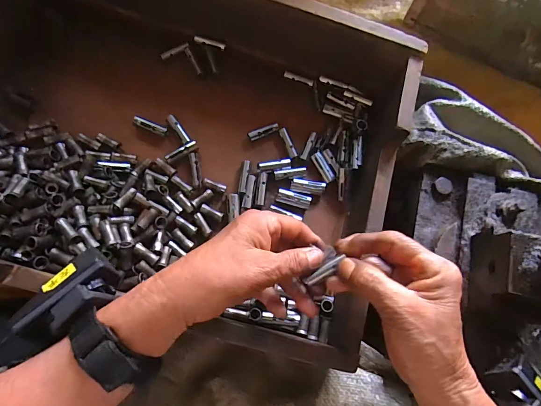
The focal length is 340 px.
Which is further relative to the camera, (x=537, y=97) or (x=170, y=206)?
(x=537, y=97)

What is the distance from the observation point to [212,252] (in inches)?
9.49

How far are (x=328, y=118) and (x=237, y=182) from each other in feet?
0.440

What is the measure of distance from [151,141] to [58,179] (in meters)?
0.102

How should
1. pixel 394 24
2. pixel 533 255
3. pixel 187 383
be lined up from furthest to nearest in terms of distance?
pixel 394 24 → pixel 187 383 → pixel 533 255

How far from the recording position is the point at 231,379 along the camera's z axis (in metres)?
0.341

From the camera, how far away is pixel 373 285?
0.793 feet

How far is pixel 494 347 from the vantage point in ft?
0.983

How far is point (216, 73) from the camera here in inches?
15.81

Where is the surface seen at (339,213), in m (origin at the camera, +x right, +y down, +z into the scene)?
(0.079, 0.013, 0.394)

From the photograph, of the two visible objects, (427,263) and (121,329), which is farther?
(427,263)

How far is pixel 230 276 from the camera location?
9.20 inches

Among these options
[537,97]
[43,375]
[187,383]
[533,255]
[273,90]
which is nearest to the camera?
[43,375]

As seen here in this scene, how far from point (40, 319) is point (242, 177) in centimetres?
21.8

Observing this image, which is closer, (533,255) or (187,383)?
(533,255)

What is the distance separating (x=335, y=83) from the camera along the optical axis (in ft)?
1.378

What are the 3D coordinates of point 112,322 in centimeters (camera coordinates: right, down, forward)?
(-10.3, 7.8, 22.4)

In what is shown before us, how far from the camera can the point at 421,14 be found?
18.33 inches

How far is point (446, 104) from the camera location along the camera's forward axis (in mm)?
394

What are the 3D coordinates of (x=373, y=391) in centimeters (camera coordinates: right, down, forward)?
(10.0, 18.4, 33.4)

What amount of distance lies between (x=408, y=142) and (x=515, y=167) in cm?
11.3

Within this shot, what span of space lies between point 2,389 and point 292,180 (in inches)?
11.42

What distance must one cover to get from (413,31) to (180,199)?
1.308ft
